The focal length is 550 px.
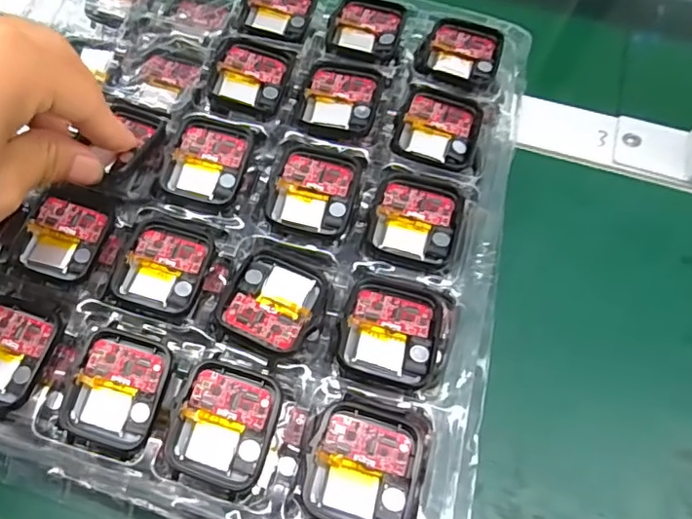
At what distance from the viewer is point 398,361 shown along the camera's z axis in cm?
22.1

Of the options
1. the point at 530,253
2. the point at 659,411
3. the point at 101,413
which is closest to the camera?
the point at 101,413

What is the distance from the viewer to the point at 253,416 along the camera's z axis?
0.656 ft

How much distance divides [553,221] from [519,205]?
2.0 centimetres

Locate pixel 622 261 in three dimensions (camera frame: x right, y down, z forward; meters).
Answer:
(0.146, 0.002, 0.340)

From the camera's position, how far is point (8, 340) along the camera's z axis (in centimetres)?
20.2

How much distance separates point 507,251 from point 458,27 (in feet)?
0.409

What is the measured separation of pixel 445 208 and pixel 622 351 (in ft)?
0.427

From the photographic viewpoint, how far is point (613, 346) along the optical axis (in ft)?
1.031

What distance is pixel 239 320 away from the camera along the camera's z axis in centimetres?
21.6

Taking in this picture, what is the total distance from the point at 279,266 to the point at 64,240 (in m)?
0.096

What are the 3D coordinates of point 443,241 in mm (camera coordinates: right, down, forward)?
(38, -7, 246)

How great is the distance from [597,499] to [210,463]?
7.25 inches

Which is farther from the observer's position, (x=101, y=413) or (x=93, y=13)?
(x=93, y=13)

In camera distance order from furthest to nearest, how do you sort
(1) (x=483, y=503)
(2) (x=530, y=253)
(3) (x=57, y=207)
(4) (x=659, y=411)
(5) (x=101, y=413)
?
(2) (x=530, y=253), (4) (x=659, y=411), (1) (x=483, y=503), (3) (x=57, y=207), (5) (x=101, y=413)

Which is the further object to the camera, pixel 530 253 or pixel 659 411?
pixel 530 253

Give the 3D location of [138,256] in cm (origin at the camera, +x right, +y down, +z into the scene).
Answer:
(-9.2, -0.1, 22.8)

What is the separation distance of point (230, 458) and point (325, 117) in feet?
0.542

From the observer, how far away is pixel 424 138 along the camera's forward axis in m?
0.277

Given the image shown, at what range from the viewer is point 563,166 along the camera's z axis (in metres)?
0.364

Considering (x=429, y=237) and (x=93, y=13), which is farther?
(x=93, y=13)

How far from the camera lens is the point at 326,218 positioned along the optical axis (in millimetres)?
247

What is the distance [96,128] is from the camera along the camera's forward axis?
211mm
